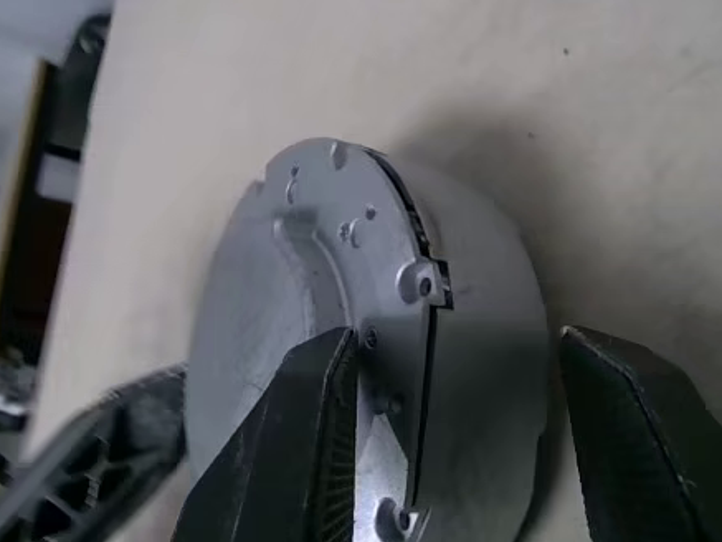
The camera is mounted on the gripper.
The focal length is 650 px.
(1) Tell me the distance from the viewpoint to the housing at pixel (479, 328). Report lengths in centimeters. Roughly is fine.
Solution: 9
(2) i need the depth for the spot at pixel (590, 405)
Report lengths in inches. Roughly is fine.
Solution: 3
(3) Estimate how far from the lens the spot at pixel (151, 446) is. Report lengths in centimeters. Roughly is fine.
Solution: 19
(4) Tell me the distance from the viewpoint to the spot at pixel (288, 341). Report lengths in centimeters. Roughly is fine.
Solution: 11
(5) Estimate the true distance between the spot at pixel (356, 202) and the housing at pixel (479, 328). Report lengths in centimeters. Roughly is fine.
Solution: 3
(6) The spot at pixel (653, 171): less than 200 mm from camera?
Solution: yes
